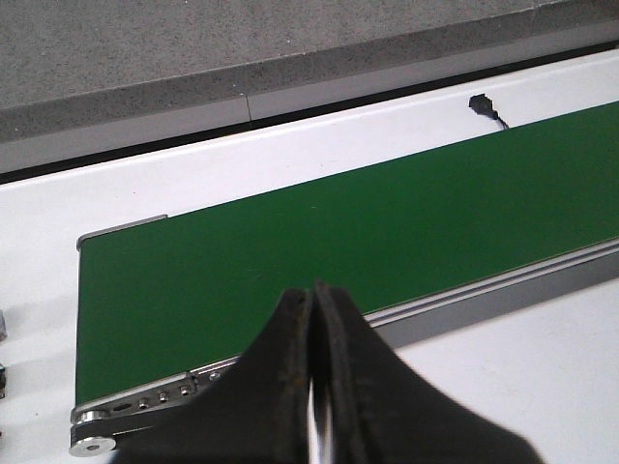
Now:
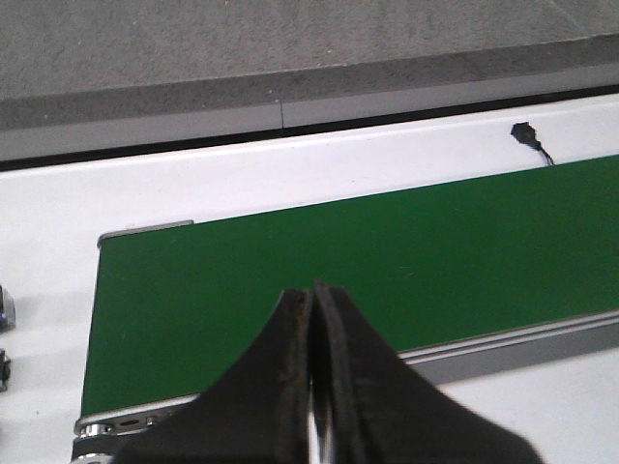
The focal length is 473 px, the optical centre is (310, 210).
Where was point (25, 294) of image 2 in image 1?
[12, 304]
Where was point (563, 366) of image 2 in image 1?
[530, 317]
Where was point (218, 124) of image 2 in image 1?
[186, 122]
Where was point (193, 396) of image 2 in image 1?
[182, 376]
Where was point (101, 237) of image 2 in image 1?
[79, 239]
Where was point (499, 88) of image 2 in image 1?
[455, 64]
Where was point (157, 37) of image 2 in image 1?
[118, 42]
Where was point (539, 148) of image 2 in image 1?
[496, 117]
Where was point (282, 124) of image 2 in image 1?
[250, 117]
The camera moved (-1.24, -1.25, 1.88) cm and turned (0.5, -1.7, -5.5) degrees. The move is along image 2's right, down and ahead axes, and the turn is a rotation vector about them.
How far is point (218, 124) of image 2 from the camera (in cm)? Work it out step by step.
In image 1: (186, 122)
Lens distortion: small
Without the rotation = (186, 122) rotated by (-0.5, 1.7, 5.5) degrees = (210, 116)
Parallax in x = 210 - 218 = -8 px, too small to triangulate
Estimated depth: about 56.7 cm
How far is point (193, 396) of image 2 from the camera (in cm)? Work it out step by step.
In image 1: (182, 376)
Lens distortion: small
Without the rotation = (182, 376) rotated by (-0.5, 1.7, 5.5) degrees = (181, 367)
Parallax in y = 367 - 396 = -29 px
Pixels from centre = 367 - 210 = 157 px
Depth = (focal length * move down - pixels from centre * move ahead) / parallax = (473 * (-1.25) - 157 * 1.88) / (-29) = (-591.25 - 295.16) / (-29) = -886.41 / (-29) = 30.6 cm
